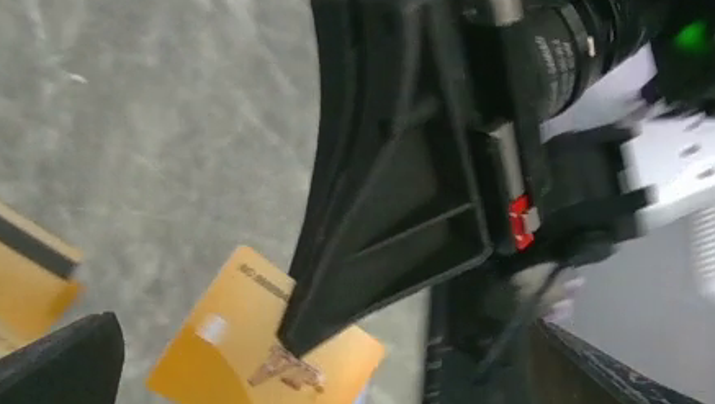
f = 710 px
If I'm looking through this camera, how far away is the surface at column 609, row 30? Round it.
Approximately 26 cm.

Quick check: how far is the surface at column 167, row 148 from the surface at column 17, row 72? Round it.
I get 9 cm.

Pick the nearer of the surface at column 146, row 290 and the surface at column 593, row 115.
The surface at column 146, row 290 is nearer the lens.

